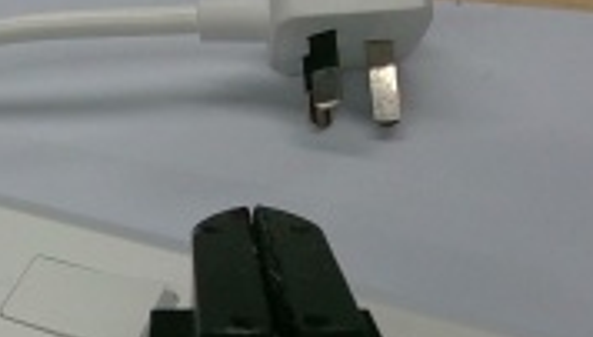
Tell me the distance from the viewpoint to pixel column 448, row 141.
Roughly 0.178 m.
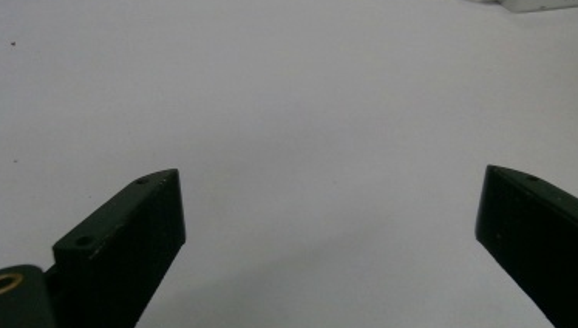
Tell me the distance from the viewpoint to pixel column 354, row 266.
Roughly 0.144 m.
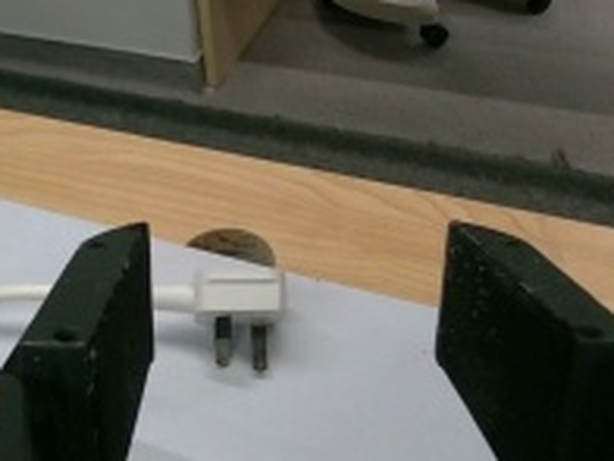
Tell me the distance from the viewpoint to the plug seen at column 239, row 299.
Roughly 0.259 m.
